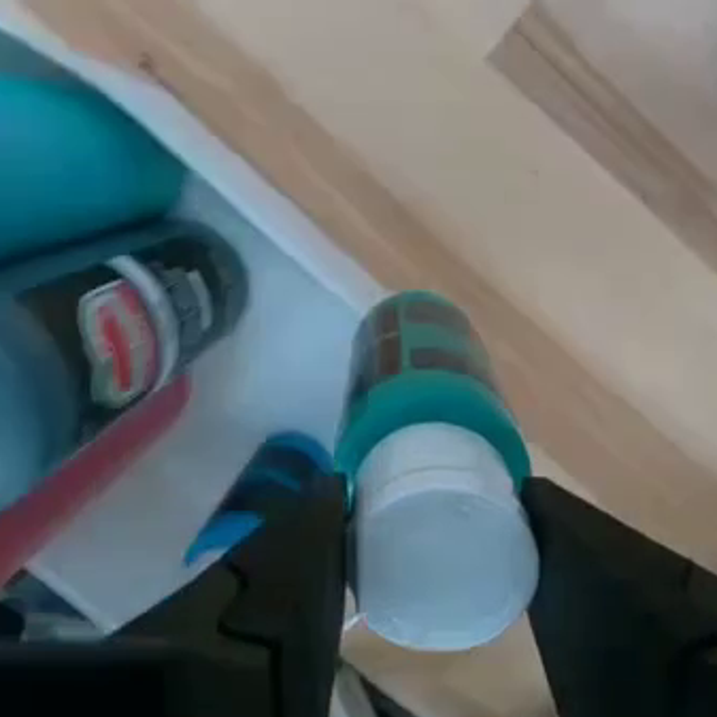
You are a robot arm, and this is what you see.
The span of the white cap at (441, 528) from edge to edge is 2 cm.
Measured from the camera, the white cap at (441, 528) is 9 cm away.
